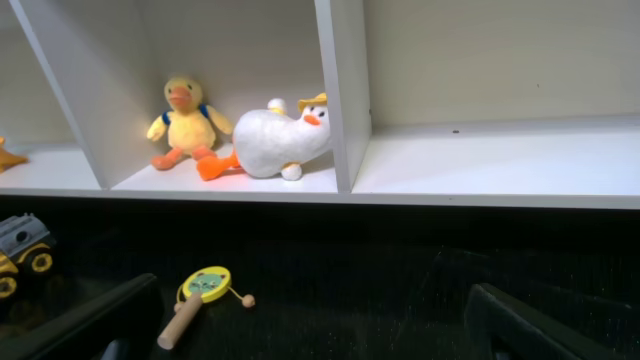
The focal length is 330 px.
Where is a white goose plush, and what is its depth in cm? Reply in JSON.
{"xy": [275, 140], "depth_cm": 34.8}
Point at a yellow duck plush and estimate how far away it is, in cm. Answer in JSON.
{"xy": [184, 122], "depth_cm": 45.6}
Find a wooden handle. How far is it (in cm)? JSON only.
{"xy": [182, 318], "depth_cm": 30.4}
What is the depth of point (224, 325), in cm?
31.3
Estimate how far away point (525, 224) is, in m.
0.378
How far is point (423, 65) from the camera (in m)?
0.439
